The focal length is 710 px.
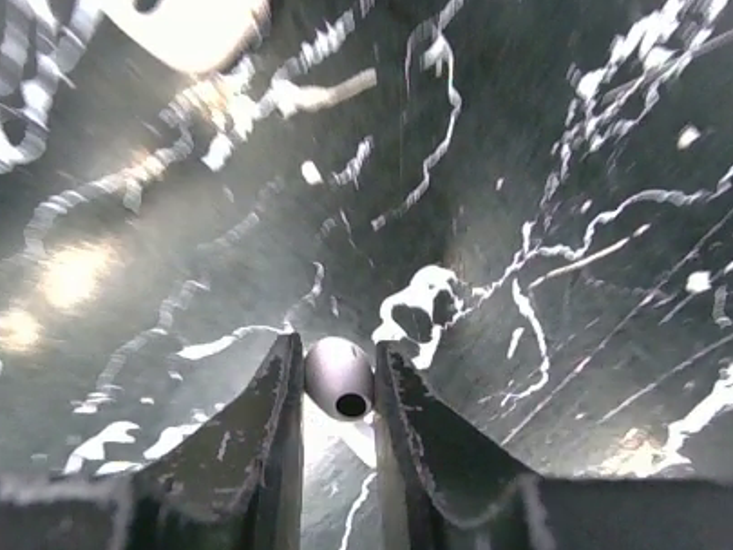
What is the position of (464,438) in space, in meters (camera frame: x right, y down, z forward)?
(0.013, 0.021, 0.092)

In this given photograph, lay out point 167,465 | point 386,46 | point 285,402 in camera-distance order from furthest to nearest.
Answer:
point 386,46
point 285,402
point 167,465

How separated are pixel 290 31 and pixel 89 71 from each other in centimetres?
7.1

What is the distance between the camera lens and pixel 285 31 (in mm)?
235

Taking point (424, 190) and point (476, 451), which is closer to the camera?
point (476, 451)

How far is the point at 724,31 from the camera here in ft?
0.754

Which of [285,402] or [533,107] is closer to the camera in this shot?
[285,402]

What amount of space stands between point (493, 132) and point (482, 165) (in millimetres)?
11

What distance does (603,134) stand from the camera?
0.773 feet

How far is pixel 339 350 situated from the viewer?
143 mm

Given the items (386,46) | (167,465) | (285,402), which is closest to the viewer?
(167,465)

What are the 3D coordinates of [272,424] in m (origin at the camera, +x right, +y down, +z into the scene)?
(-0.013, 0.020, 0.097)

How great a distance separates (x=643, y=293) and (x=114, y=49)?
0.649ft

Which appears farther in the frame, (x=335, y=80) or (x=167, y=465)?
(x=335, y=80)

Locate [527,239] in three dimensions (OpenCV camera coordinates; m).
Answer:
(0.054, -0.012, 0.241)

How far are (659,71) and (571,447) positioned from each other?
5.14 inches

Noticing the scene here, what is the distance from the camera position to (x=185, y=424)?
9.98 inches

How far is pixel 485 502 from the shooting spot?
0.231 ft

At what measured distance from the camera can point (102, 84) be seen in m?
0.239

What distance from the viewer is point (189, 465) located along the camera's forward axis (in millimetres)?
83

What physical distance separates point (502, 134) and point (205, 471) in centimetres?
18.2

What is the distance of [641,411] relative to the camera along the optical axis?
9.73 inches
